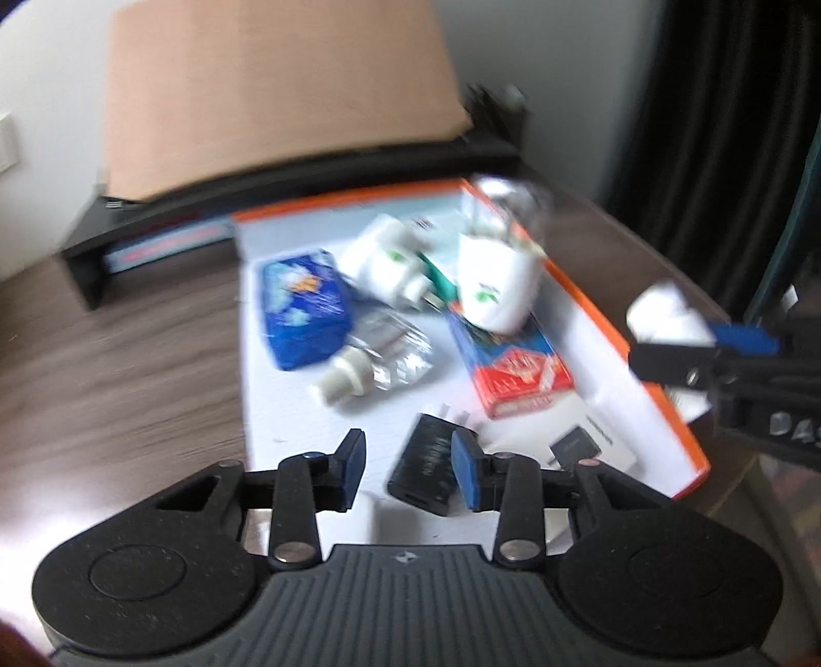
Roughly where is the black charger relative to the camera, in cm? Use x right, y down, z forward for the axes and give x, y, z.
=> (0.9, 5.7, 19.2)
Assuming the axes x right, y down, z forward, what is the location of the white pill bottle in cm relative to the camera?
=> (11.6, -1.4, 14.4)
